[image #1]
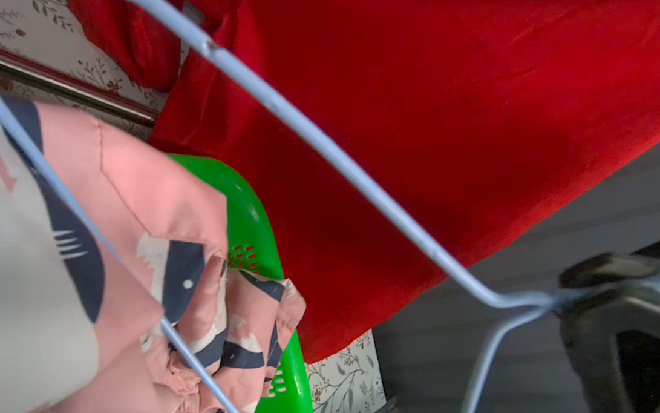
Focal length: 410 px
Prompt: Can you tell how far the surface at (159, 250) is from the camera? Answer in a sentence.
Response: From where the picture was taken, the surface at (159, 250) is about 14.7 centimeters away.

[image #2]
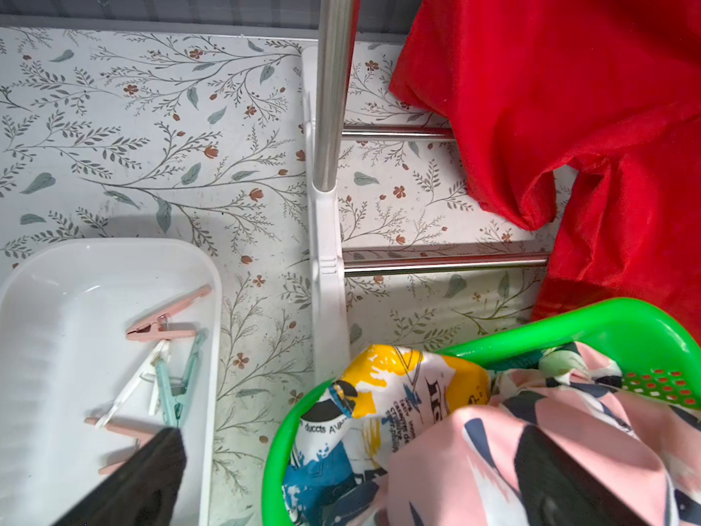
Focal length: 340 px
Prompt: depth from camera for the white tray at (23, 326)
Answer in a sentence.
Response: The camera sees the white tray at (23, 326) at a depth of 26.8 centimeters.

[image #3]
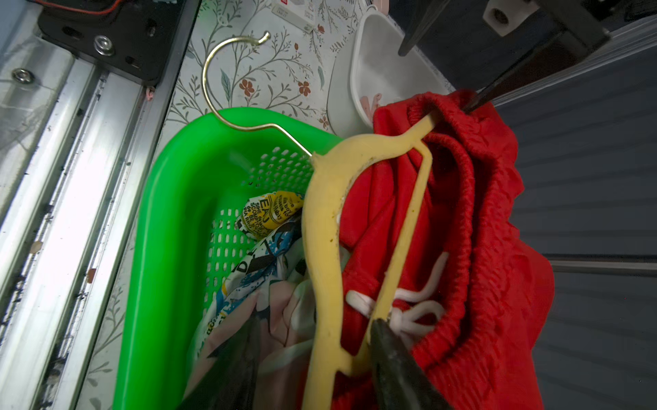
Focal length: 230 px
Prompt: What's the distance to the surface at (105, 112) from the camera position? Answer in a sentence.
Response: The surface at (105, 112) has a depth from the camera of 17.5 centimeters.

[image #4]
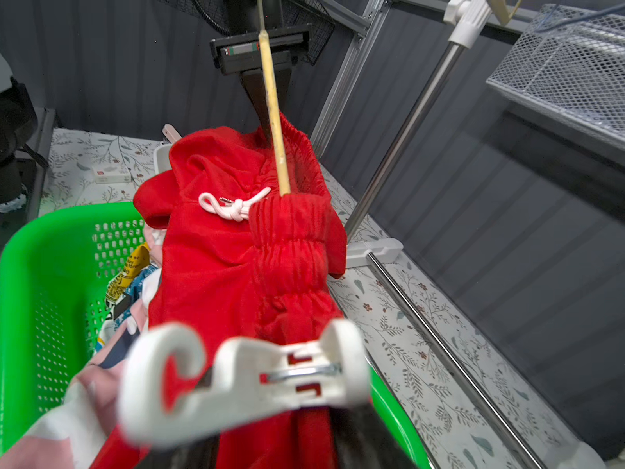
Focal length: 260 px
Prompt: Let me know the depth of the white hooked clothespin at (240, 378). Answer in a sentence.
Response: In this image, the depth of the white hooked clothespin at (240, 378) is roughly 6.3 centimeters.

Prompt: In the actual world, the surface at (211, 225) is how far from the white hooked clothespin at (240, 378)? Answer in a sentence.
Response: Between the surface at (211, 225) and the white hooked clothespin at (240, 378), the distance is 13.5 centimeters.

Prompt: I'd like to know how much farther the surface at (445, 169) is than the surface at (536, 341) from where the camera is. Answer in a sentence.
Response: Behind the surface at (536, 341), at a greater camera distance, sits the surface at (445, 169), by 10.6 centimeters.

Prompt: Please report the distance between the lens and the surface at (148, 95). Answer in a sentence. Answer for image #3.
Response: The scene depth at the surface at (148, 95) is 19.2 centimeters.

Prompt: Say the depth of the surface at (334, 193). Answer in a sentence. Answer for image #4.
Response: Seen from the camera, the surface at (334, 193) lies at a depth of 77.5 centimeters.

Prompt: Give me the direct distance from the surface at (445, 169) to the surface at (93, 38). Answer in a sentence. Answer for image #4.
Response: The direct distance between the surface at (445, 169) and the surface at (93, 38) works out to 79.7 centimeters.

